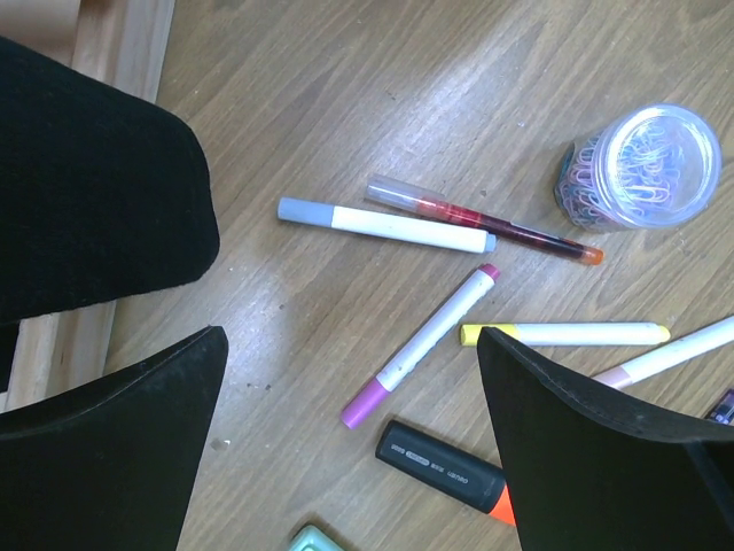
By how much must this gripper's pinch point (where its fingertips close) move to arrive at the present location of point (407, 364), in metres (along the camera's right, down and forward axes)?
(0.028, 0.028, 0.103)

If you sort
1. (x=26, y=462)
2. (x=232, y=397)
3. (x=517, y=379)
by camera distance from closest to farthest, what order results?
(x=26, y=462) → (x=517, y=379) → (x=232, y=397)

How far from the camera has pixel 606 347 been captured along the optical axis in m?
0.268

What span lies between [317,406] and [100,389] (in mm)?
178

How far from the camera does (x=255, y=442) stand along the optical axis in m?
0.260

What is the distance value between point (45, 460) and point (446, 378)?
0.721 ft

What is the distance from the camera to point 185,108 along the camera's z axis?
25.1cm

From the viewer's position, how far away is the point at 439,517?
0.875ft

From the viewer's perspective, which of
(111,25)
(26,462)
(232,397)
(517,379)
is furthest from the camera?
(232,397)

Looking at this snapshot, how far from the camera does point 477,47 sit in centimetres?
25.8

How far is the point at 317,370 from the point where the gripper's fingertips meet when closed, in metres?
0.118

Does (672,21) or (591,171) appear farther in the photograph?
(672,21)

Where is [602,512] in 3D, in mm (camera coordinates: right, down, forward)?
(37, 37, 71)

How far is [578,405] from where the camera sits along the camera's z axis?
0.083m

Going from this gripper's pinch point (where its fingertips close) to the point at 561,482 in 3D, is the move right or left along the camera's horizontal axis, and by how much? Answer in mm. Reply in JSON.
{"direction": "right", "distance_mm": 43}

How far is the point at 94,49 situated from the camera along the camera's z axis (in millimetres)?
199

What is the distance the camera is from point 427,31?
25.6 cm

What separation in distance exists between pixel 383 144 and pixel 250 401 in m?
0.167

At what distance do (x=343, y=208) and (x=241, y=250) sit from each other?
0.063m

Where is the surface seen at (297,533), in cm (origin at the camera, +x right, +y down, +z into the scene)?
(-4.3, 14.8, 26.3)

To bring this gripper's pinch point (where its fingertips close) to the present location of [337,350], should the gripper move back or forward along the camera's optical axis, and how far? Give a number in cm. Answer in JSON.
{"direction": "forward", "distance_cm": 11.1}

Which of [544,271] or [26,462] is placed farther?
[544,271]

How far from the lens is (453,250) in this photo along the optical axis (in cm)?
26.1

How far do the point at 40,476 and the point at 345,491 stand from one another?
22.1cm

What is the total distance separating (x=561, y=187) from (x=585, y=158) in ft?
0.073

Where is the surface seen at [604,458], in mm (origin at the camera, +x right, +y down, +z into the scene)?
(37, 28, 70)
